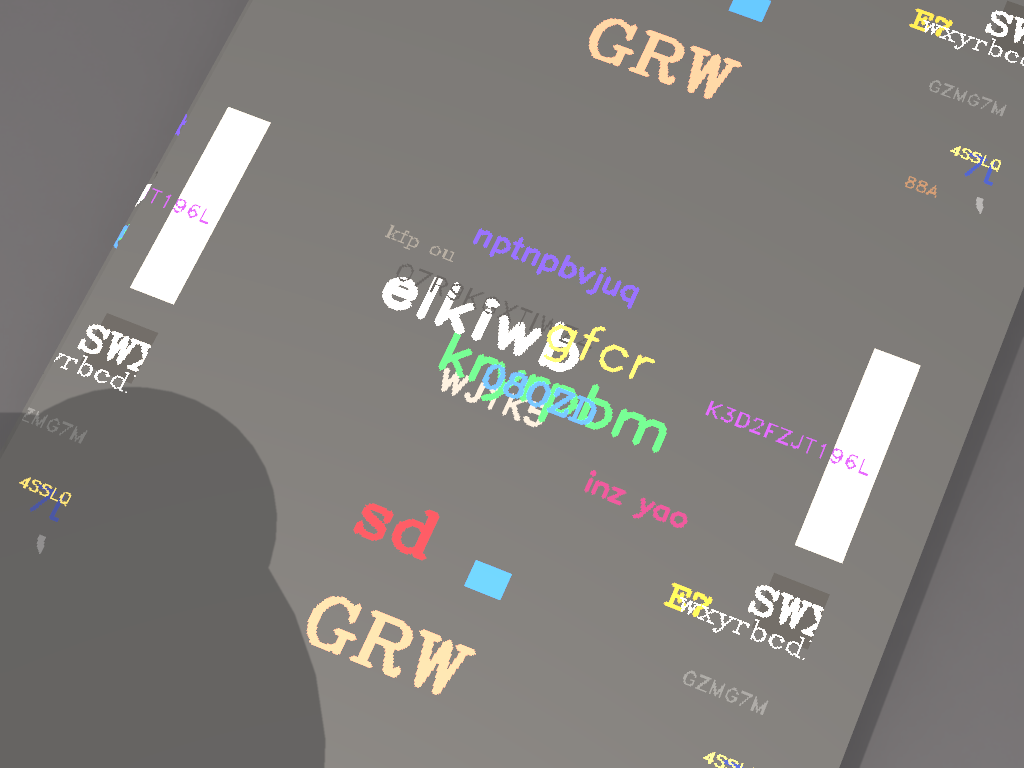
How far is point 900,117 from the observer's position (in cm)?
48.4

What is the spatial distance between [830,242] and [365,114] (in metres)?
0.083

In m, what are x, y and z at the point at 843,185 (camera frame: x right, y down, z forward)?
(0.057, -0.034, 0.477)

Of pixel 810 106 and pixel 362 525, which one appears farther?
pixel 810 106

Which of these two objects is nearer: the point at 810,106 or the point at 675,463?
the point at 675,463

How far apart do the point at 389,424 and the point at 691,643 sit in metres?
0.061

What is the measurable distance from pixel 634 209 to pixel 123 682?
0.118m

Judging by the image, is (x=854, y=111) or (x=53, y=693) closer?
(x=53, y=693)

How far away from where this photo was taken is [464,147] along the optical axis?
18.88 inches

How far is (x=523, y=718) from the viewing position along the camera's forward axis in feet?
1.427

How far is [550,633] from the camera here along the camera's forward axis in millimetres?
441

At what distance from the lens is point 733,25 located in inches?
19.34

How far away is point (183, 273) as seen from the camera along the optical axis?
0.468 m

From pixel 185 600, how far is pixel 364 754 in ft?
0.126

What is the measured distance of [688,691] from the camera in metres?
0.437

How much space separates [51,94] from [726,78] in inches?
4.72

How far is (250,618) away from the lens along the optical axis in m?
0.441

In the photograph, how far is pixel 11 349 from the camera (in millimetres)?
475

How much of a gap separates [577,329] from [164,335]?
6.9 centimetres

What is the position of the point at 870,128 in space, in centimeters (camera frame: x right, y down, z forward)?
(6.2, -4.4, 48.2)

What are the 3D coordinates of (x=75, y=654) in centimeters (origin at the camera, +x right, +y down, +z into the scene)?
(-6.8, 4.2, 43.8)
